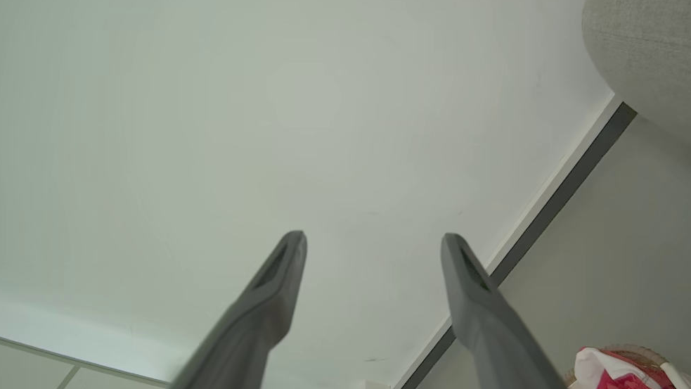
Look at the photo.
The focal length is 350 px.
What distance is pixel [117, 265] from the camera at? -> approx. 85.6 centimeters
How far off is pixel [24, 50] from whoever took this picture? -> approx. 62.5 centimeters
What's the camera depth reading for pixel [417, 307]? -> approx. 86.4 centimeters
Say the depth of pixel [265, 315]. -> approx. 8.0 centimeters
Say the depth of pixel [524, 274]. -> approx. 74.0 centimeters
